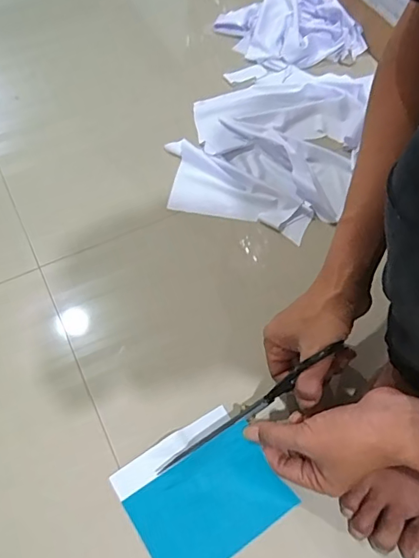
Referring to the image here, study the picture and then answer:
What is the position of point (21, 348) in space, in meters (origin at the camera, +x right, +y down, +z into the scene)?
(-0.236, 0.088, 0.570)

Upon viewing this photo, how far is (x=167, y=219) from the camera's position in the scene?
2.093 ft

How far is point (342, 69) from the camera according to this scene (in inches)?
31.31

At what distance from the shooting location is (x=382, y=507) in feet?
1.379

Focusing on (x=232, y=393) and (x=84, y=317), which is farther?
(x=84, y=317)

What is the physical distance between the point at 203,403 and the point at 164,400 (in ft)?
0.143

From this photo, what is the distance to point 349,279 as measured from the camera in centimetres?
43.3

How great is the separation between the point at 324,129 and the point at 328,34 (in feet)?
0.660

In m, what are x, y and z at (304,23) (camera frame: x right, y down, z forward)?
(0.161, -0.437, 0.826)

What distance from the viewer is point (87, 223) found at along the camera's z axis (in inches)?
26.99

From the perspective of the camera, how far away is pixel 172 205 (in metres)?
0.646

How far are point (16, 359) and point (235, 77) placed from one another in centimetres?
56.0

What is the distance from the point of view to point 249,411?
0.457 meters

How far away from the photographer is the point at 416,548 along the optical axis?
1.340ft

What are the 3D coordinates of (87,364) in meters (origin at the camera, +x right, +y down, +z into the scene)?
(-0.162, 0.114, 0.609)

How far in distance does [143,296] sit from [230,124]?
11.86 inches

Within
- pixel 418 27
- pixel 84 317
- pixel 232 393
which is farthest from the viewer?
pixel 84 317

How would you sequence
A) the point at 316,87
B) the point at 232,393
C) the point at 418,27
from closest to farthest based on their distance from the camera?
the point at 418,27 → the point at 232,393 → the point at 316,87

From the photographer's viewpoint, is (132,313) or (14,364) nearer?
(14,364)

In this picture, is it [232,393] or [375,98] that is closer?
[375,98]

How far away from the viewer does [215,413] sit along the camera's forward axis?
1.608 ft

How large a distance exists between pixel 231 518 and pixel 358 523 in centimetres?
11.6

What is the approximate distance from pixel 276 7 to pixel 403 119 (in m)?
0.517
